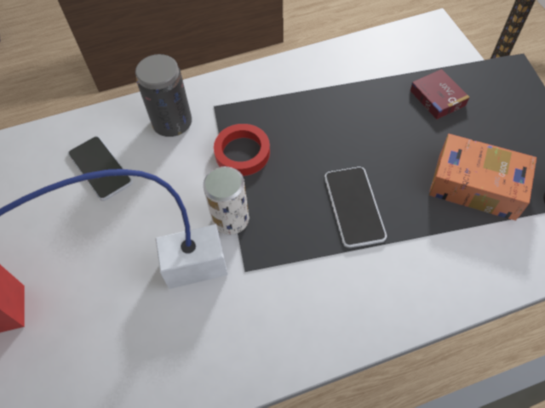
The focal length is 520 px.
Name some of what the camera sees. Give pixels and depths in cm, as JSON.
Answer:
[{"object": "phone", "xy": [355, 207], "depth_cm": 93.7}, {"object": "box", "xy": [484, 177], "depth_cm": 89.9}, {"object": "can", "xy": [226, 200], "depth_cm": 82.3}]

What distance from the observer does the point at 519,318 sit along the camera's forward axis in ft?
5.767

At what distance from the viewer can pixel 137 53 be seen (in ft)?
7.353

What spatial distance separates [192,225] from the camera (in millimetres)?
941

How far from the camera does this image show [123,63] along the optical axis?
2.255 metres

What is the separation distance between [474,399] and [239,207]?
479mm

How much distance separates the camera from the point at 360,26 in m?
2.517

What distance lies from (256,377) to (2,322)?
405mm

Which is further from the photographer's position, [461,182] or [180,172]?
[180,172]

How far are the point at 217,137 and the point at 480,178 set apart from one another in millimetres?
483

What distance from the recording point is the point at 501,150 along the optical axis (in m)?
0.926

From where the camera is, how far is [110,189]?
0.976m

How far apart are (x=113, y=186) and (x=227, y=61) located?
5.167 ft

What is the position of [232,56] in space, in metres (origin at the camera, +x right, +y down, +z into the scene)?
(-0.184, -0.686, 2.438)

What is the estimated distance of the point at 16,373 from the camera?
81.4 centimetres

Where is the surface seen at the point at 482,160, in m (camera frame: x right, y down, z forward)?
(0.367, -0.077, 0.917)

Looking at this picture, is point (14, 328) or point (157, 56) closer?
point (14, 328)
